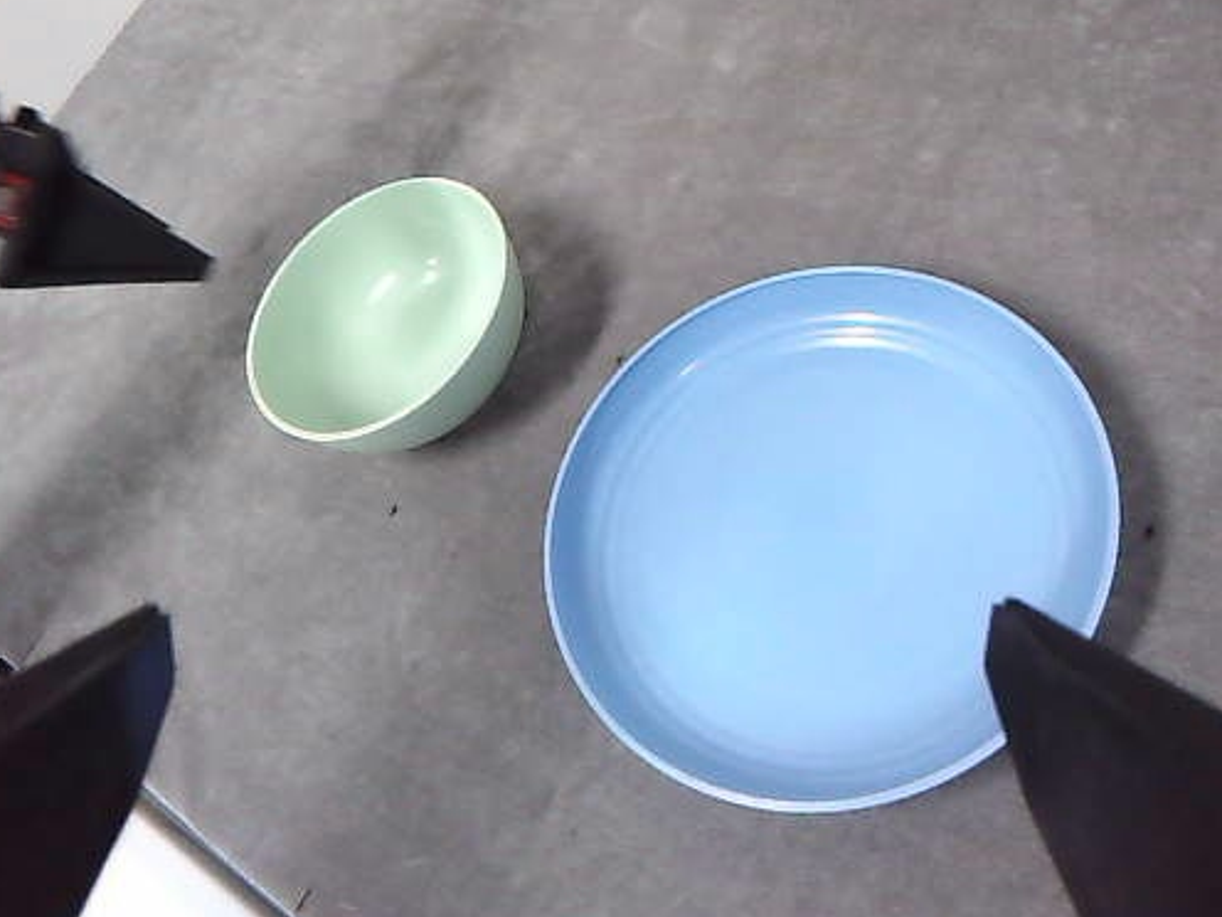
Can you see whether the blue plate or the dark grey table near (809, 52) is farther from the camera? the dark grey table
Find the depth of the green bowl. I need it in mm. 558 mm
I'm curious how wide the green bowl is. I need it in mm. 135 mm
